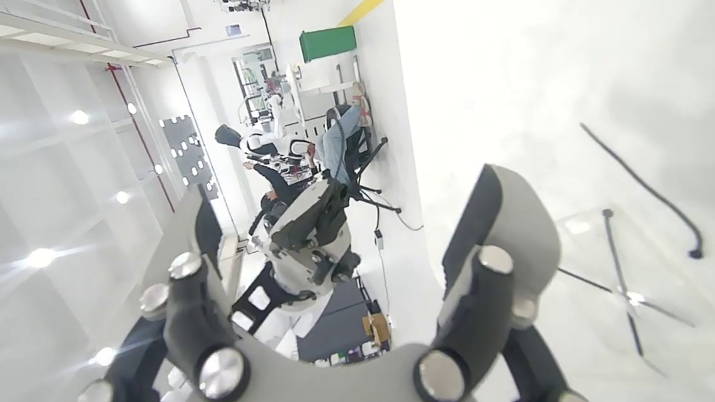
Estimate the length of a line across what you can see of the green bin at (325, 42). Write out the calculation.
Real span ~ 47.9 cm
Edges: (301, 48), (354, 36)
Apparent span = sqrt((354 - 301)**2 + (48 - 36)**2) = 54 px
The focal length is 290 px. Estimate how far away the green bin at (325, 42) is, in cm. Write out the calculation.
Distance from the camera = focal length * real span / apparent span = 290 * 47.9 / 54 = 257.2 cm
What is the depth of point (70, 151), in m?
4.499
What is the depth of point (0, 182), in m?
3.543
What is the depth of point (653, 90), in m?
0.154
